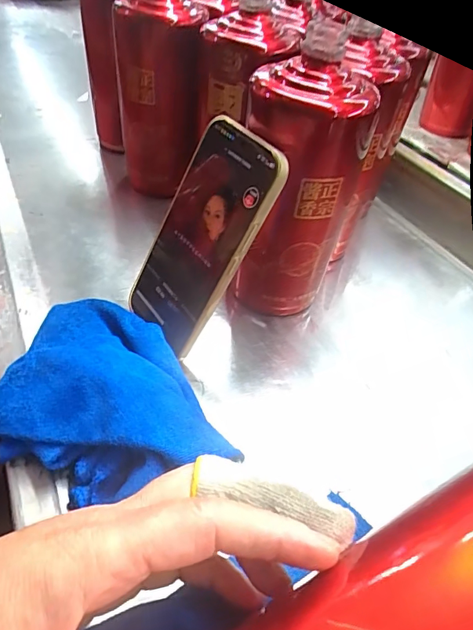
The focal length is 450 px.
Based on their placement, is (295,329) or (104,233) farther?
(104,233)

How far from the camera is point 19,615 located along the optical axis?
12.5cm

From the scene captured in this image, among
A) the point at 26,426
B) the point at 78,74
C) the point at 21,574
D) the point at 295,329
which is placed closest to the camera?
the point at 21,574

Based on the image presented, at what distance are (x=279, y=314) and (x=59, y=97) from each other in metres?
0.822

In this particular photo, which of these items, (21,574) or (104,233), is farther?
(104,233)

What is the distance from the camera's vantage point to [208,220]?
294 millimetres

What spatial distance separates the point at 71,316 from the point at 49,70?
29.13 inches

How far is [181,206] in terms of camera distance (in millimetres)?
319

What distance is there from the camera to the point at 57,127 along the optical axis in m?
0.973

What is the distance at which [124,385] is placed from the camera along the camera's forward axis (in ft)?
0.819

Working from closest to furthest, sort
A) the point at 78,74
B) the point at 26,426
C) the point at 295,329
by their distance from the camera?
the point at 26,426, the point at 295,329, the point at 78,74

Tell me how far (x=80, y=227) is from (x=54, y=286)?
8.6 cm

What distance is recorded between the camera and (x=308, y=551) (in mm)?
145

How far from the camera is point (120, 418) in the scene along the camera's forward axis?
241 millimetres

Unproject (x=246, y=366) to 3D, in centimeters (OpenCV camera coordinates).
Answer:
(0.7, 3.8, 32.9)

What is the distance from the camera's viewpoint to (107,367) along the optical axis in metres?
0.259

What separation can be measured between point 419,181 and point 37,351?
0.434 meters

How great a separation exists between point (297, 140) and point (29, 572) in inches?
9.72

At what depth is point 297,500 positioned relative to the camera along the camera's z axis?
163 mm

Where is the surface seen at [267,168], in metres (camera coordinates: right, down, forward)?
(0.018, -0.084, 0.257)

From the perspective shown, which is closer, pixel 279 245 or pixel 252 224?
pixel 252 224

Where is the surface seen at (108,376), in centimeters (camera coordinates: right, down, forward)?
(-7.2, 3.5, 25.3)

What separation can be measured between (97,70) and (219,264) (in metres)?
0.799
